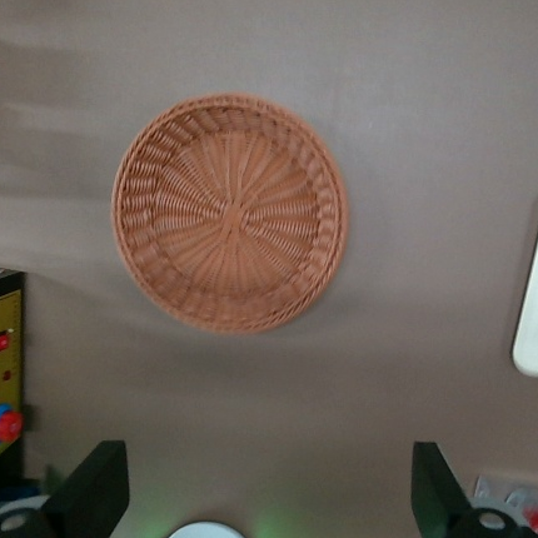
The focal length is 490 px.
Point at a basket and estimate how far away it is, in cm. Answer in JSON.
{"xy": [229, 207], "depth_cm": 63.5}
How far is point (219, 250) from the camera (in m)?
0.650
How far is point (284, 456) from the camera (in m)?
0.733
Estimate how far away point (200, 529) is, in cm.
73.5
